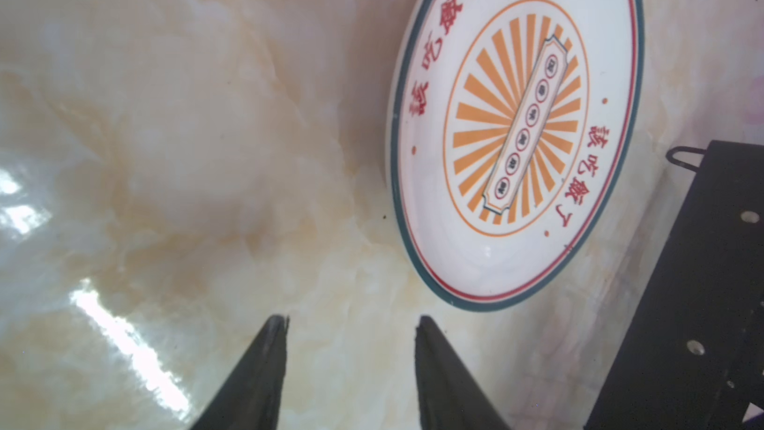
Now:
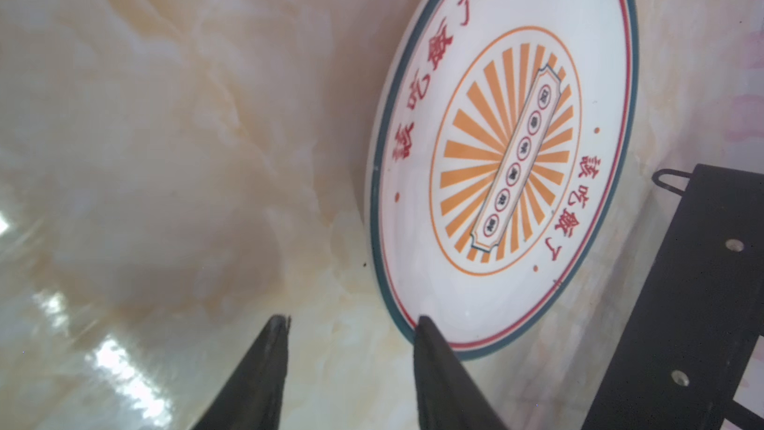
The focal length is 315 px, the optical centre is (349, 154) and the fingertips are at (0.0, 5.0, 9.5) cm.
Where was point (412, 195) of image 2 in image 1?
[427, 152]
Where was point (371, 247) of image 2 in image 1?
[392, 197]
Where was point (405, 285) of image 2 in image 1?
[424, 237]
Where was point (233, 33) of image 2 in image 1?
out of view
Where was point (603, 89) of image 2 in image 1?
[610, 61]
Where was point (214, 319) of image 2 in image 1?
[255, 254]
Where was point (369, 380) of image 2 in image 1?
[389, 328]
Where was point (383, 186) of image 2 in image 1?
[401, 137]
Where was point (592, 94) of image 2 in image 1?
[599, 66]
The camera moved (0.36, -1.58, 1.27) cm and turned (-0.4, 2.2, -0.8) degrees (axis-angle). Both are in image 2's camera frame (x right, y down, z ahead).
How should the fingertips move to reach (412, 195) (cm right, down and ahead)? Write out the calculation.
Same point in image 1: (427, 152)
Lens distortion: small
Corrected for the turn = (427, 152) rotated by (0.4, -2.2, 0.8) degrees = (414, 151)
Parallax in y = 151 - 195 = -44 px
Pixels from centre = 151 - 154 = -3 px
Depth = (focal length * move down - pixels from centre * move ahead) / parallax = (315 * (-1.58) - (-3) * 1.27) / (-44) = (-497.7 - (-3.81)) / (-44) = -493.89 / (-44) = 11.2 cm
Right of the camera = (x - centre x) * depth / focal length = (412 - 349) * 11.2 / 315 = 2.2 cm
Down from the camera = (y - centre y) * depth / focal length = (195 - 154) * 11.2 / 315 = 1.5 cm
From the fingertips = (right, down, depth) - fingertips = (2.2, 1.5, 11.2) - (0.0, 5.0, 9.5) = (2.2, -3.5, 1.7) cm
Between the fingers? no
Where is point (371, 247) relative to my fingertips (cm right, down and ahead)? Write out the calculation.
Same point in image 1: (392, 197)
Lens distortion: small
Corrected for the turn = (392, 197) rotated by (0.4, -2.2, 0.8) degrees = (379, 195)
Parallax in y = 195 - 247 = -52 px
Pixels from centre = 195 - 154 = 41 px
Depth = (focal length * move down - pixels from centre * move ahead) / parallax = (315 * (-1.58) - 41 * 1.27) / (-52) = (-497.7 - 52.07) / (-52) = -549.77 / (-52) = 10.6 cm
Right of the camera: about 0.7 cm
Down from the camera: about 2.9 cm
From the fingertips = (right, down, depth) - fingertips = (0.7, 2.9, 10.6) - (0.0, 5.0, 9.5) = (0.7, -2.1, 1.1) cm
Between the fingers? no
